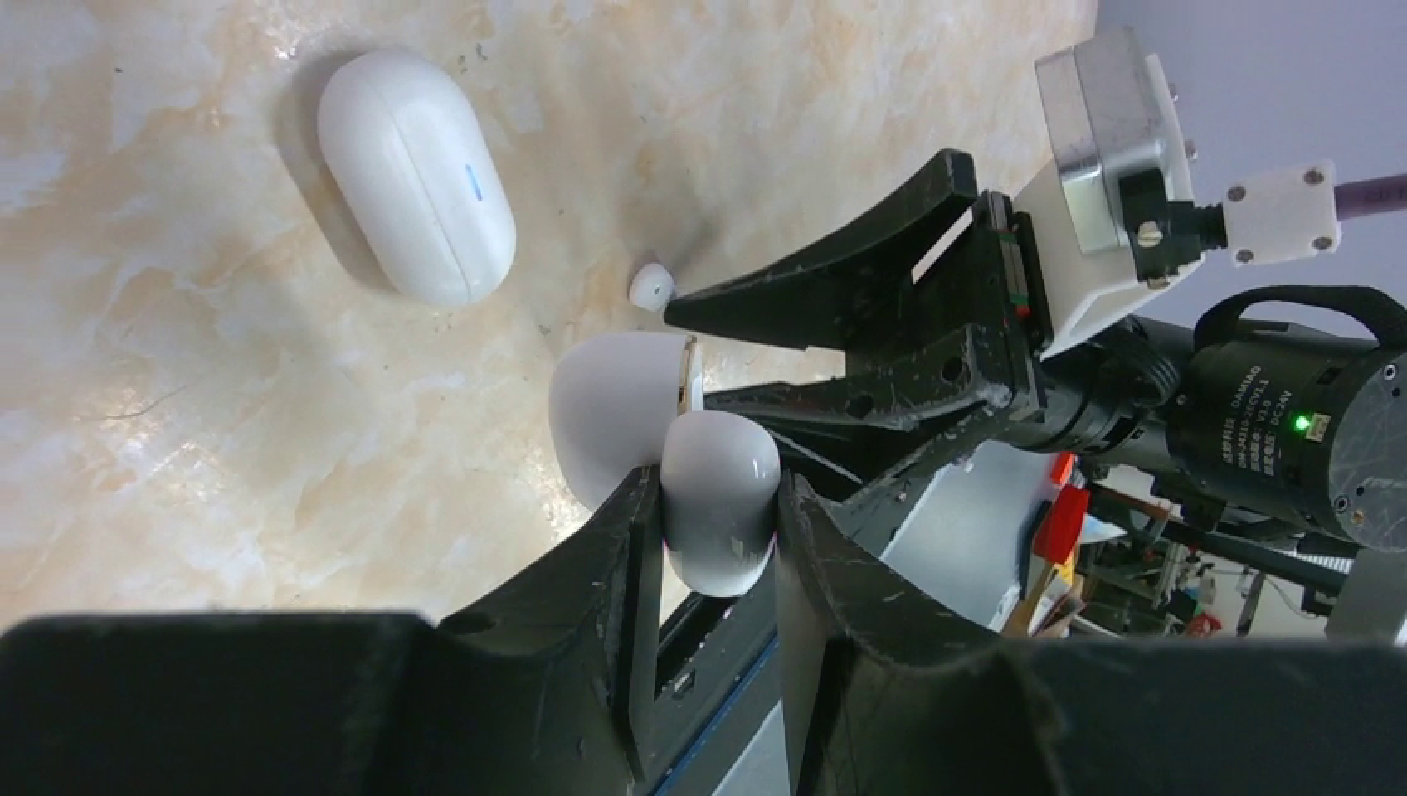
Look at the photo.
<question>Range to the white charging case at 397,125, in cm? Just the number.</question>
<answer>17.0</answer>
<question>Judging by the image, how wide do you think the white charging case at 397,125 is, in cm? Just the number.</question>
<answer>3.8</answer>
